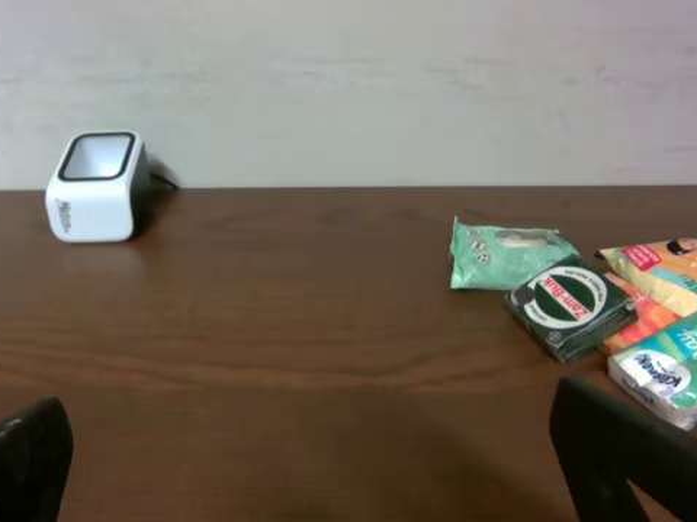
The green pouch at pixel (501, 255), relative to the gripper: left side or right side? Answer: right
What is the separation between the fingertips and the round label at pixel (569, 289)? Answer: 329 millimetres
Given the gripper's current pointing direction, how far ahead of the fingertips is the green pouch at pixel (501, 255)? Answer: 301 millimetres
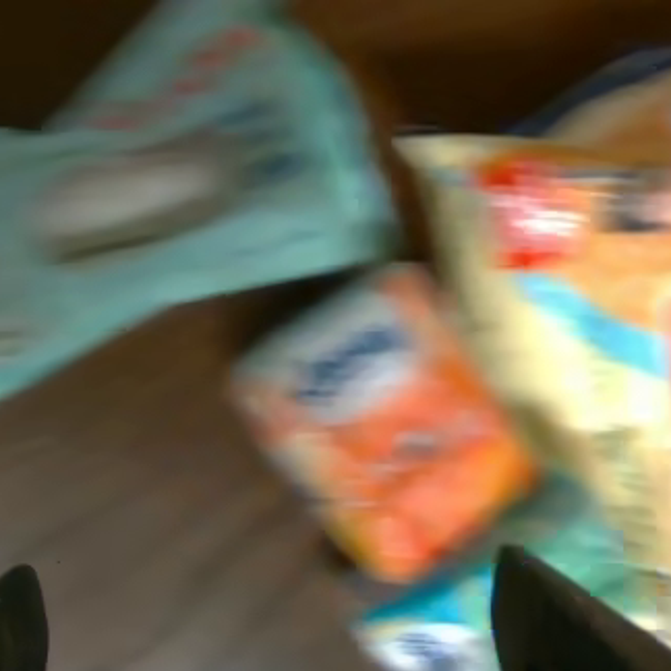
The orange packet, relative to the gripper: left side or right side? Answer: right
Given the gripper's current pointing direction, how far ahead of the fingertips is the orange packet? Answer: 84 millimetres
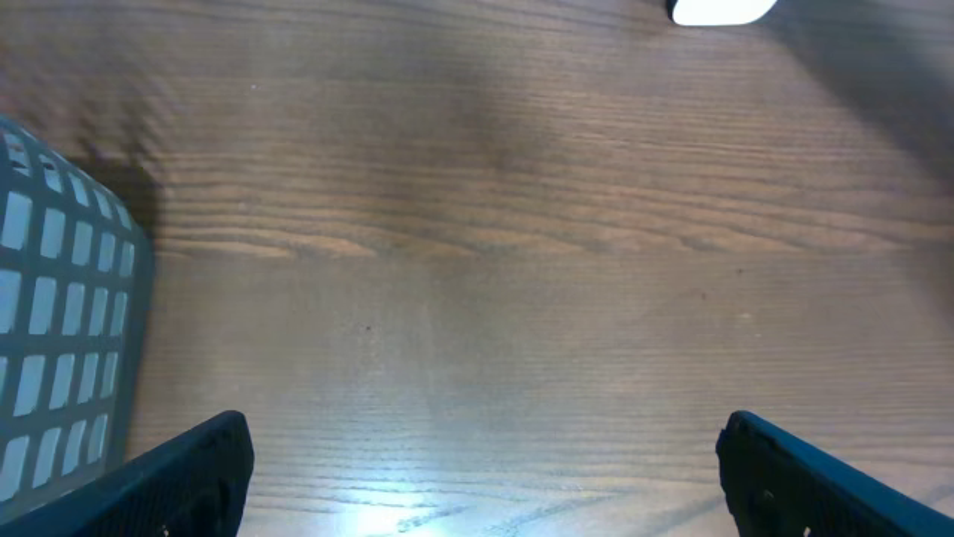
The grey basket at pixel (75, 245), relative to the gripper: left side or right side? Answer: left
Given the gripper's current pointing direction, how far ahead of the fingertips is the grey basket? Answer: 157 millimetres
